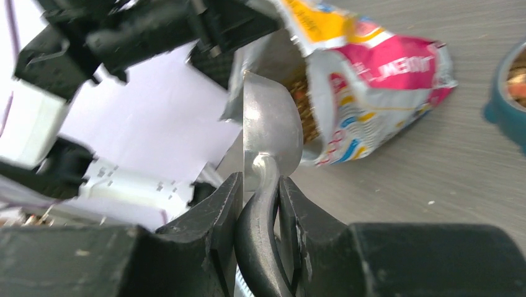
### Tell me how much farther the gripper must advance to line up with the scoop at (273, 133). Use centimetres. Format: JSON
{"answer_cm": 3.1}

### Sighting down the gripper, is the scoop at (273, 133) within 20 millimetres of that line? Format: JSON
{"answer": true}

